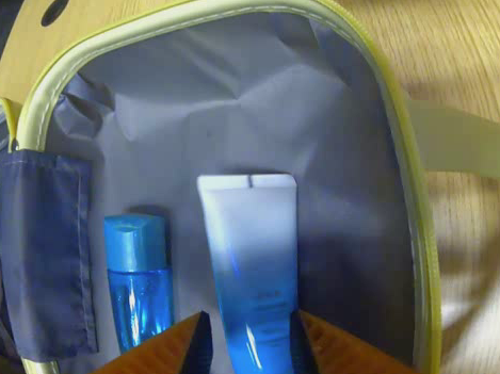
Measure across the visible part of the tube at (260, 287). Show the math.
Actual size ≈ 3.5 cm
Edges: (215, 289), (295, 287)
Size in the image = √((295 − 215)² + (289 − 287)²) = 80 px
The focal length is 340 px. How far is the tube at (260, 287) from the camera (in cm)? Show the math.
Distance from the camera = focal length × actual size / size in the image = 340 × 3.5 / 80 = 14.9 cm
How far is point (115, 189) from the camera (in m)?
0.208
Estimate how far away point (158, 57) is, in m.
0.165
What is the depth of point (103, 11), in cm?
26.9
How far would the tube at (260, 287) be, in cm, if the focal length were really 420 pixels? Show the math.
Distance from the camera = focal length × actual size / size in the image = 420 × 3.5 / 80 = 18.4 cm
